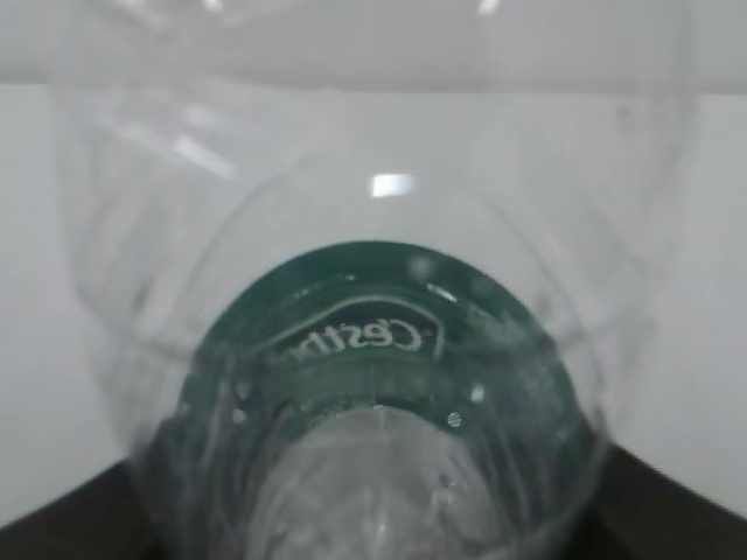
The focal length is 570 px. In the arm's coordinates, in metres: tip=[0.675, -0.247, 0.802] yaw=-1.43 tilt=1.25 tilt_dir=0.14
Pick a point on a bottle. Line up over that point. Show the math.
Bottle: pixel (416, 148)
Where the gripper would land: (370, 475)
Gap right in the image ≈ 0.028 m
Gap up in the image ≈ 0.196 m
Image right, in the arm's axes = (cos(yaw), sin(yaw)) = (cos(-1.43), sin(-1.43)) = (0.140, -0.990)
Image up, in the arm's axes = (-sin(yaw), cos(yaw)) = (0.990, 0.140)
Move = gap right × image right + gap up × image up = 0.028 × (0.140, -0.990) + 0.196 × (0.990, 0.140) = (0.198, 0.000) m
Target = tip + move = (0.675, -0.247) + (0.198, 0.000) = (0.873, -0.247) m
Length of the move = √(0.198² + 0.000²) = 0.198 m
Lined up already (within 0.02 m)? 0.198 ≥ 0.02, so no
